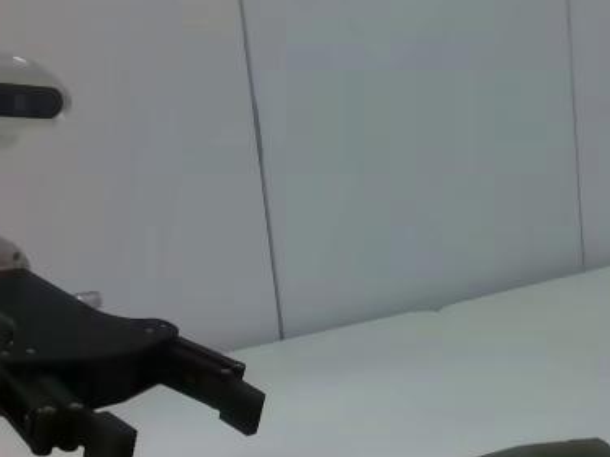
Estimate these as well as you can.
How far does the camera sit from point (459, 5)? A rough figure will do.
41 inches

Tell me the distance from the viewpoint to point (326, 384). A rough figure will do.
31 inches

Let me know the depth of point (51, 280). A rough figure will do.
35 inches

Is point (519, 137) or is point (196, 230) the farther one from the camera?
point (519, 137)

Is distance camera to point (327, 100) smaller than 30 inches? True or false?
false

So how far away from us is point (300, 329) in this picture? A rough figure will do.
38 inches

